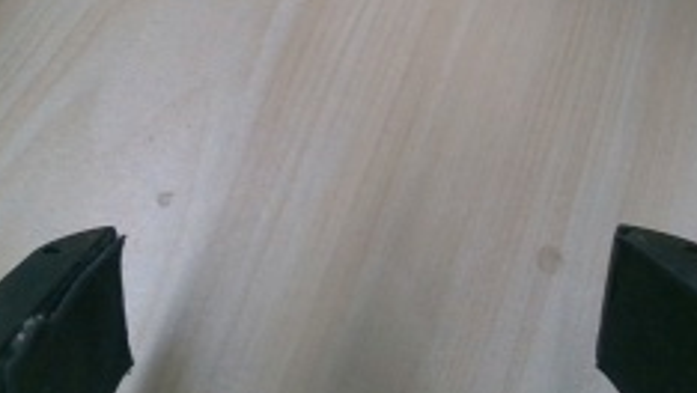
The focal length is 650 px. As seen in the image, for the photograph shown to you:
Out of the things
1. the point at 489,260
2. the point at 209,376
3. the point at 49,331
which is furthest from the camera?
the point at 489,260

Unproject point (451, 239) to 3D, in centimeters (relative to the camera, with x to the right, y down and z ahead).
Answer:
(2.2, 1.0, 14.4)

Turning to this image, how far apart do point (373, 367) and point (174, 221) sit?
51 mm

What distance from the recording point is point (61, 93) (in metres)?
0.140

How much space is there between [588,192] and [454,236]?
0.036 m

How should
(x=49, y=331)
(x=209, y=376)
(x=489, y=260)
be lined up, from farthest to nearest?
1. (x=489, y=260)
2. (x=209, y=376)
3. (x=49, y=331)

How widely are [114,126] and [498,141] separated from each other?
3.47 inches

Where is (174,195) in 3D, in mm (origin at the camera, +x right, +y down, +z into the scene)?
(-37, 0, 136)

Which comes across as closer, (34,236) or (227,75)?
(34,236)

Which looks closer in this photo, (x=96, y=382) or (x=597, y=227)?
(x=96, y=382)

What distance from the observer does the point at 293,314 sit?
0.131 meters

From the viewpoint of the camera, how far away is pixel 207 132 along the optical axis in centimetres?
14.3

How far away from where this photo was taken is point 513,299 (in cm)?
14.1

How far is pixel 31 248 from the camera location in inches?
4.95

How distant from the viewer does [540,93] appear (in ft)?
0.537

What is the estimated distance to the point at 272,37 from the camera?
0.513 feet

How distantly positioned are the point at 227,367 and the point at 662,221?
105mm

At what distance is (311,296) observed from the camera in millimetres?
133

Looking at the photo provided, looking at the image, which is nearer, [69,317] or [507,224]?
[69,317]

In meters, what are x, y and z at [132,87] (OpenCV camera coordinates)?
(-0.049, -0.025, 0.144)

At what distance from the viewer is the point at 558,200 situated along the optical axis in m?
0.153

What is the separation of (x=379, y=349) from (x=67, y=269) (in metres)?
0.070
